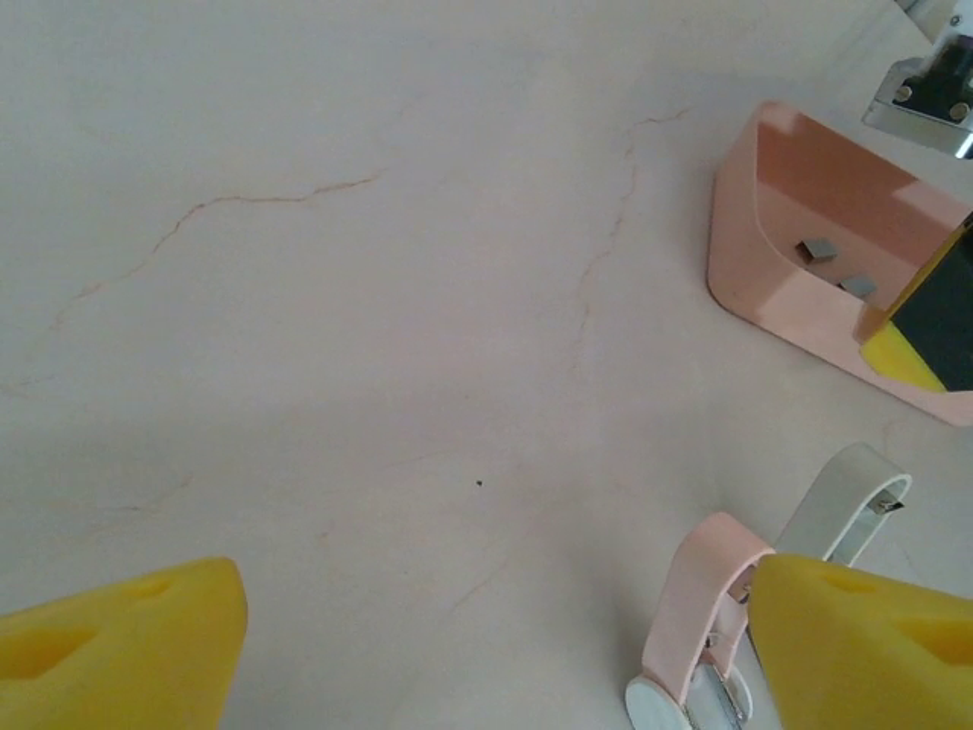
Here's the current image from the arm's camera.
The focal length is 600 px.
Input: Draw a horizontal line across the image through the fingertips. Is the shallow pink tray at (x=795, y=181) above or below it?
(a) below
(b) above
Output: (b) above
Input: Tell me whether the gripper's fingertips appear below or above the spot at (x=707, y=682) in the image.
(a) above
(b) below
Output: (a) above
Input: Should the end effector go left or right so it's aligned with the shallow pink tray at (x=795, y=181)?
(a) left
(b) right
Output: (b) right
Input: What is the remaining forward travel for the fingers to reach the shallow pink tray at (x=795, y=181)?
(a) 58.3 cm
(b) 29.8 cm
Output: (b) 29.8 cm
